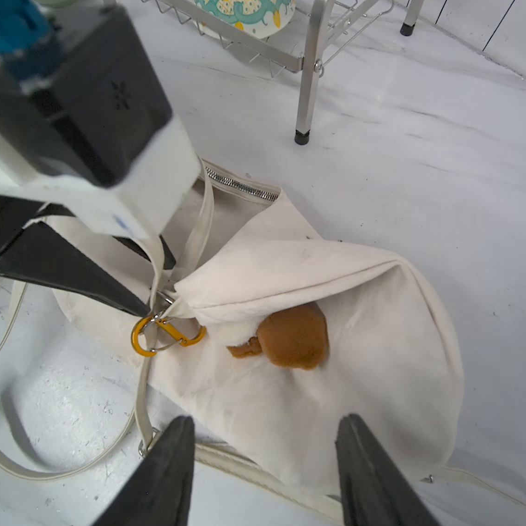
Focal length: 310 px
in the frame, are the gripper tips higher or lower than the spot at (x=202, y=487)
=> The gripper tips are higher in the frame.
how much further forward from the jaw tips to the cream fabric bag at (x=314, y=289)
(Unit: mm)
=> About 89 mm, forward only.
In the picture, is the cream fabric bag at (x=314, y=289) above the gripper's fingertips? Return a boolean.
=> True.
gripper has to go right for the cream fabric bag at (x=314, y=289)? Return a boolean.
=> True
